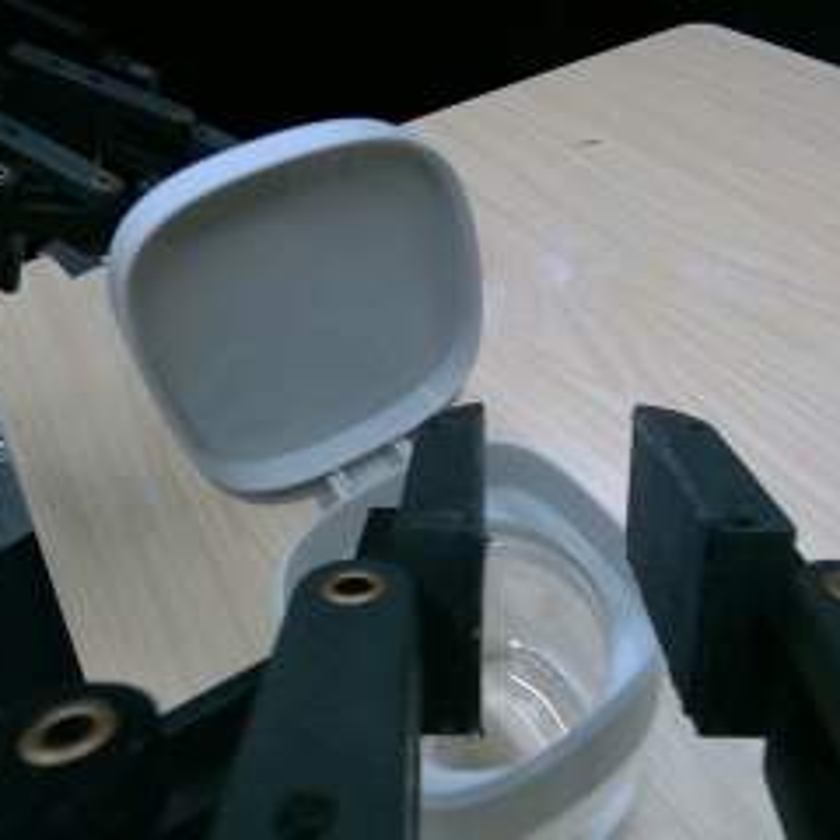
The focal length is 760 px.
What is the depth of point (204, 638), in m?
0.27
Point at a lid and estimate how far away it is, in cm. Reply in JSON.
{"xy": [295, 253], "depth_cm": 15.4}
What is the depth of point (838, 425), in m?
0.32
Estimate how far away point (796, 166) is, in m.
0.46
